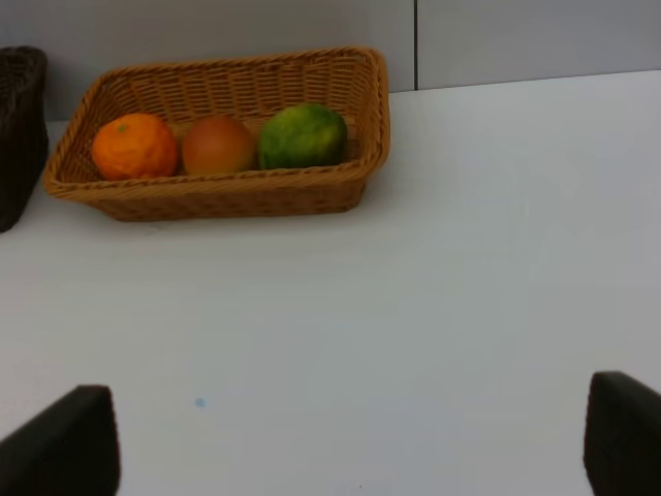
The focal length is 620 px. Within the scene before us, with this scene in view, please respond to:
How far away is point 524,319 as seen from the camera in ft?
1.459

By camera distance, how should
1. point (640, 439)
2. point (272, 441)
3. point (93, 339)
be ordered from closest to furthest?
point (640, 439) < point (272, 441) < point (93, 339)

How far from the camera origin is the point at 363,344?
448 mm

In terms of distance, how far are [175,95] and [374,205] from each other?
24.9cm

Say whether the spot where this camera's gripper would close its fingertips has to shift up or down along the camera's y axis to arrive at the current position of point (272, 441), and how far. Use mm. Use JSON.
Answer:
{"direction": "down", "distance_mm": 92}

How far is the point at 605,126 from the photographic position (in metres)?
0.579

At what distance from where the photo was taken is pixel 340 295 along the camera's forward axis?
19.01 inches

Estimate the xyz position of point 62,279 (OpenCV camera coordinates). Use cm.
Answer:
(-22.7, 2.3, 53.5)

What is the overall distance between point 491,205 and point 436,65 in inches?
7.27

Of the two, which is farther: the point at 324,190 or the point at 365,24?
the point at 365,24

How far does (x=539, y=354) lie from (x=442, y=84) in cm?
33.3

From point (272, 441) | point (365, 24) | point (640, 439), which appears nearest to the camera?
point (640, 439)

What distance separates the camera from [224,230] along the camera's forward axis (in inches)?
21.67

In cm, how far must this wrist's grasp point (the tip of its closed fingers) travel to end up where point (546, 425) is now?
30.9

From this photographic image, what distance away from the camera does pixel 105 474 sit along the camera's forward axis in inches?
4.48

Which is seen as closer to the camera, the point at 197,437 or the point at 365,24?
the point at 197,437

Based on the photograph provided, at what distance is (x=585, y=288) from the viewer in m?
0.456

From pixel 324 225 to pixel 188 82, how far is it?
224 mm

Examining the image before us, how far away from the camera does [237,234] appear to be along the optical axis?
54.6 cm

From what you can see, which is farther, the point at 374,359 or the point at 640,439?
the point at 374,359

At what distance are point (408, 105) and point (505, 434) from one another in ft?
1.208

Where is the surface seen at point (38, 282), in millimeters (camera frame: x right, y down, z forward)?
(-247, 25, 537)

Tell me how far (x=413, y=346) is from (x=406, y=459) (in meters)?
0.083

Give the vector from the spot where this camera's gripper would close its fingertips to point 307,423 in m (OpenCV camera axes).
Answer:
(-0.019, 0.081, 0.291)

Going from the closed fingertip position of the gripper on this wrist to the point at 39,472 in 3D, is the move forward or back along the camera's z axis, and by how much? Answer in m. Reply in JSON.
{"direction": "back", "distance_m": 0.028}

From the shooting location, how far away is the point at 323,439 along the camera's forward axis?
0.402m

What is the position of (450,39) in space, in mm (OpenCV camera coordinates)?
(119, -208, 611)
